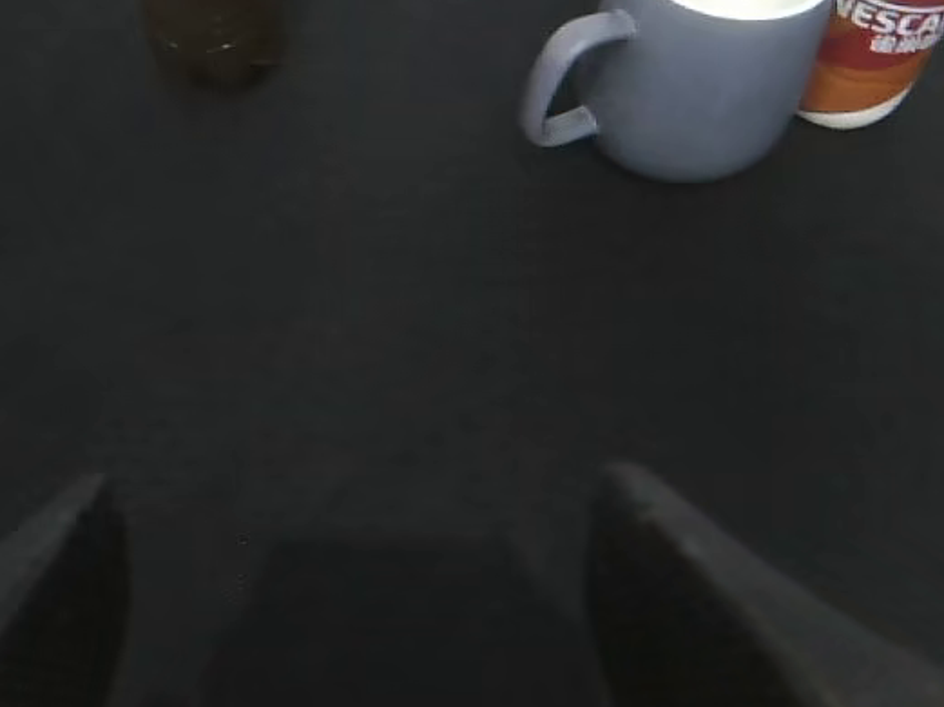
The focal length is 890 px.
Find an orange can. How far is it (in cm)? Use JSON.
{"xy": [886, 24], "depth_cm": 34.3}
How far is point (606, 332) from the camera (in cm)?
32.4
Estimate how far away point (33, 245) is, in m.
0.351
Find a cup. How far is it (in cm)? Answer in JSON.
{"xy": [705, 37], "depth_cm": 31.3}
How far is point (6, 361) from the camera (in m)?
0.323
